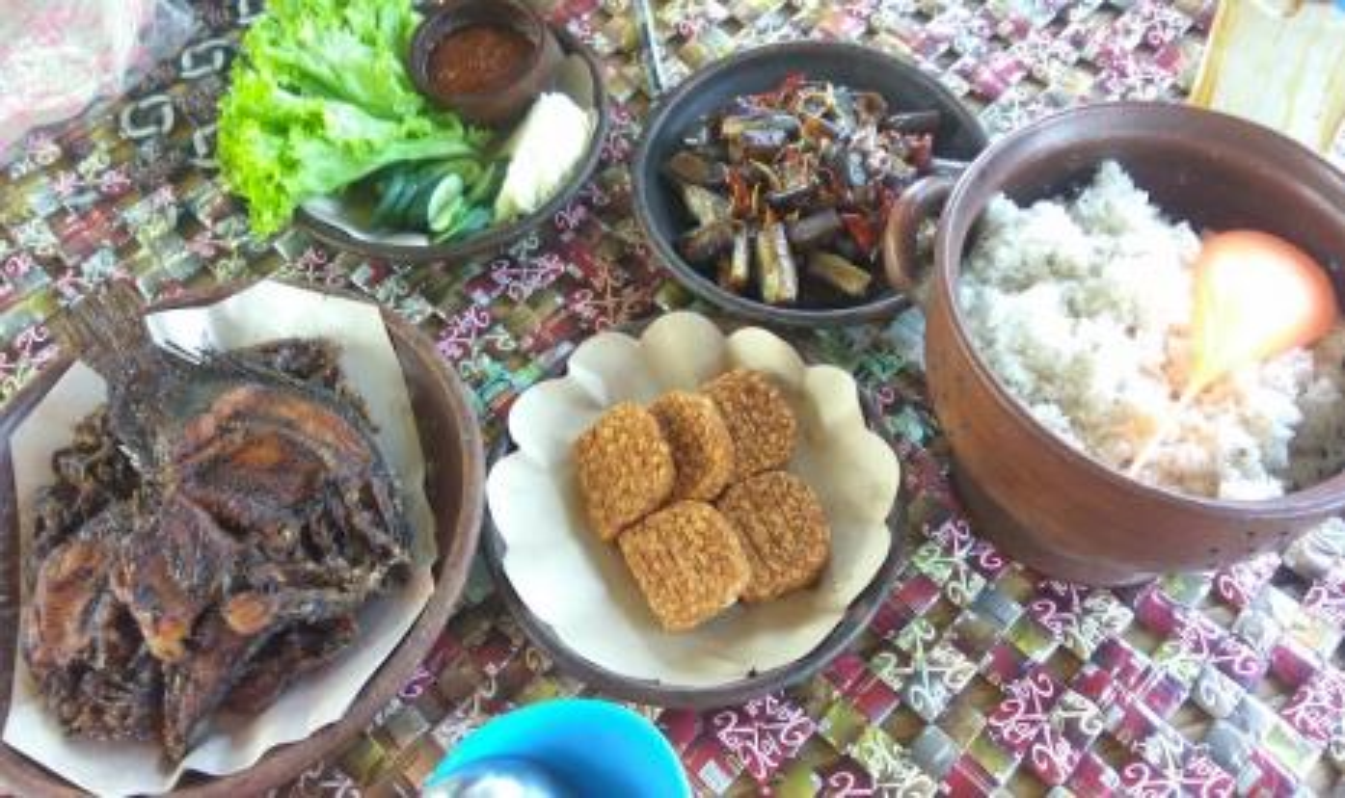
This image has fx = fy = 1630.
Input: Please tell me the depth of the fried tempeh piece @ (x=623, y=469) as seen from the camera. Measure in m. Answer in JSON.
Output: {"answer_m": 0.717}
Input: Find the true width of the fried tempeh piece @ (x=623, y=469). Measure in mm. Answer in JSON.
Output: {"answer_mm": 44}
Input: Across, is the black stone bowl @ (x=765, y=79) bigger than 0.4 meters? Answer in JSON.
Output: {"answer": false}
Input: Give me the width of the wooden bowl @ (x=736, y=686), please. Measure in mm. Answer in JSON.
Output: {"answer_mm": 163}
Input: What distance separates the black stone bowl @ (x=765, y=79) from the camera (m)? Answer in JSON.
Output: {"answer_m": 0.877}
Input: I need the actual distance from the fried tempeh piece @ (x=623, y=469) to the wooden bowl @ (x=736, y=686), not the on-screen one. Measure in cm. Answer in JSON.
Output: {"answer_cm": 10.9}
